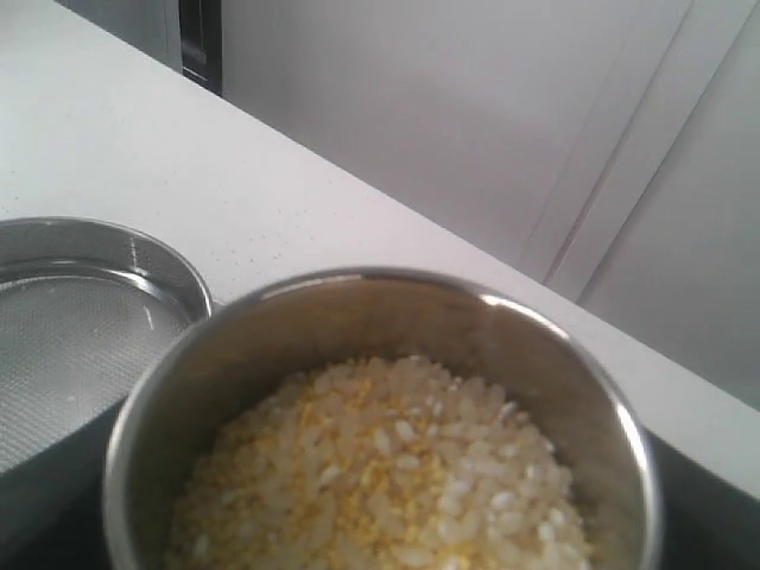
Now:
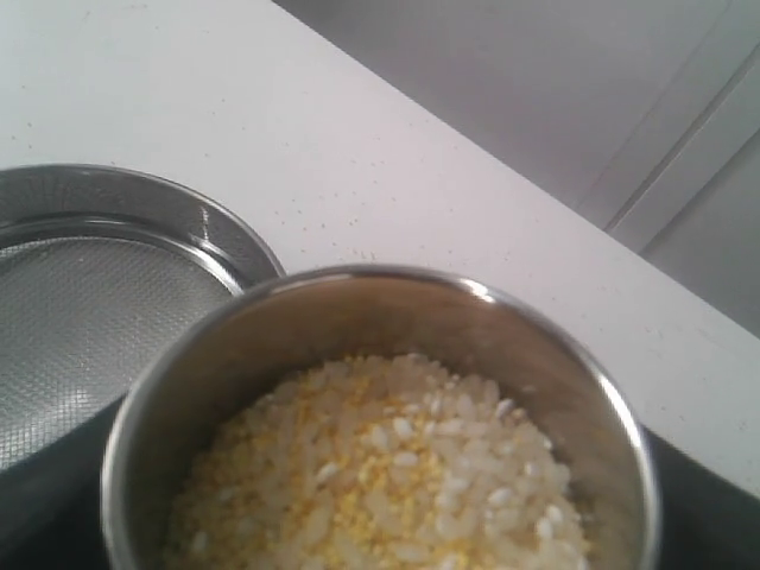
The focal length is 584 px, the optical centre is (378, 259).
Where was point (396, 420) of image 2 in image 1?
moved
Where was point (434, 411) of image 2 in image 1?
moved
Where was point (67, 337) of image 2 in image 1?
[44, 352]
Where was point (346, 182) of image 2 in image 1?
[276, 231]
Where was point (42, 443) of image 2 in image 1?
[22, 425]
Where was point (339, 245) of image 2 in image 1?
[268, 277]
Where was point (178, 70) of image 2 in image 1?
[142, 156]
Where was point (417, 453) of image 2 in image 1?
moved
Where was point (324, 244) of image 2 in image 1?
[256, 277]
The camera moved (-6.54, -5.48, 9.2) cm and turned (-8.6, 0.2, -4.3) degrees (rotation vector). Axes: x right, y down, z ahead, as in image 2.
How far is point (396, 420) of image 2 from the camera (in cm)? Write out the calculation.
In image 1: it moved, so can't triangulate
Depth by eye: about 9.5 cm
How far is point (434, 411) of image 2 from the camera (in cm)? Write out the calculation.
In image 1: it moved, so can't triangulate
Depth by eye: about 9.6 cm
